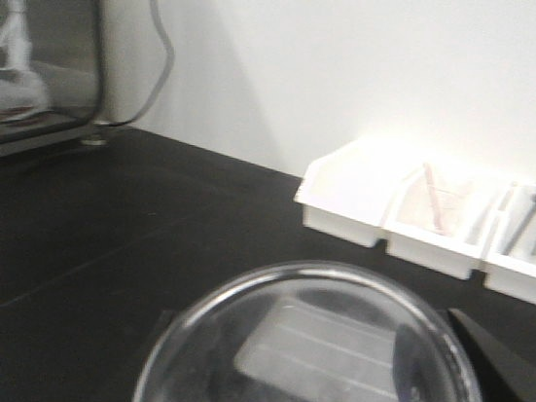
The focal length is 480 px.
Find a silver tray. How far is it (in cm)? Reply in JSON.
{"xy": [321, 355], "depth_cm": 11.2}
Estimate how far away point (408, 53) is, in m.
0.88
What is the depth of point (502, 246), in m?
0.74
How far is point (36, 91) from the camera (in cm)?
97.5
